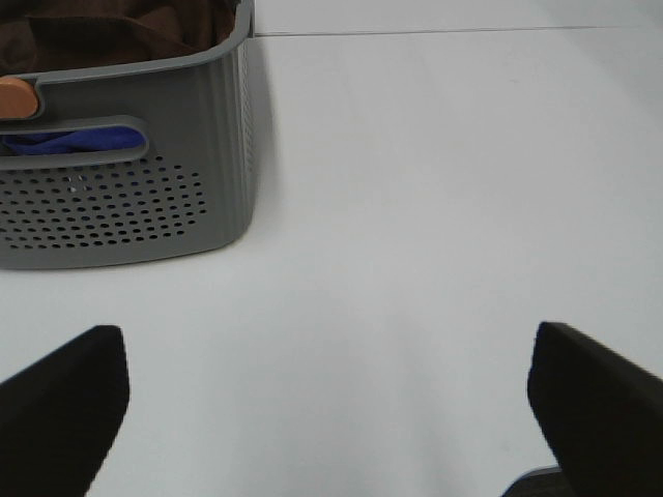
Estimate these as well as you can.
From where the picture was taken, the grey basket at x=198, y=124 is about 33.4 cm away.
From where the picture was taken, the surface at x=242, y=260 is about 43.8 cm away.
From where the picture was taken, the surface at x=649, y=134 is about 57.9 cm away.
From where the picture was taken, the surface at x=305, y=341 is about 39.0 cm away.
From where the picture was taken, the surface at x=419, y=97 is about 60.8 cm away.
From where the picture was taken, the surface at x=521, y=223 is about 48.1 cm away.
